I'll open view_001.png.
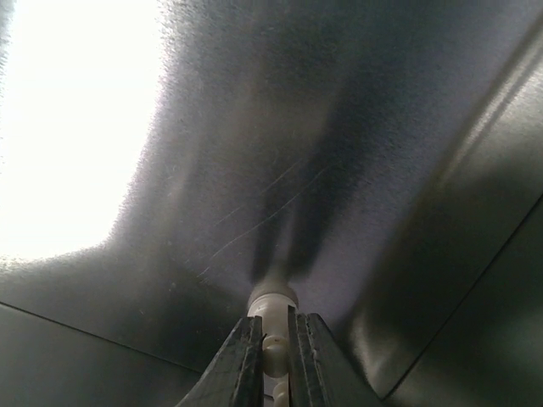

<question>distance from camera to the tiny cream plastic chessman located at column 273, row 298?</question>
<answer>4.3 inches</answer>
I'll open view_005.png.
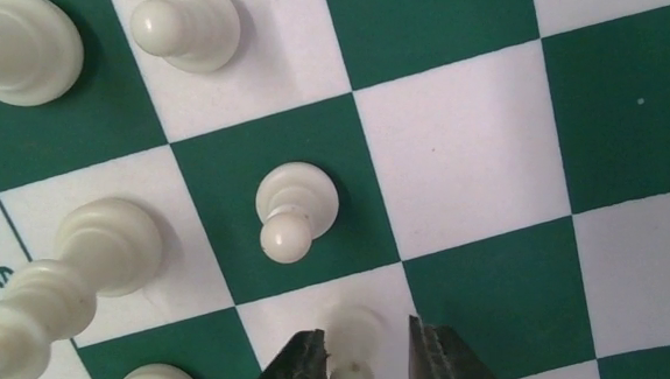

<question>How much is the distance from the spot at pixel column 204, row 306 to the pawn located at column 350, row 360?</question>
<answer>1.3 inches</answer>
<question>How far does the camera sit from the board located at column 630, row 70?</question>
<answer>3.6 inches</answer>
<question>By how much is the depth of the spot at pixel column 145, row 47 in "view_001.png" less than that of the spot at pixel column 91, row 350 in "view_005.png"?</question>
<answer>1.0 inches</answer>
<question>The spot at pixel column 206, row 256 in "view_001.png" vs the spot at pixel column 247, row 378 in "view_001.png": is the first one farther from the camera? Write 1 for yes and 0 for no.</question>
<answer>1</answer>
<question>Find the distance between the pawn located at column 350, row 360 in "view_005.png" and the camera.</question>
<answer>3.8 inches</answer>
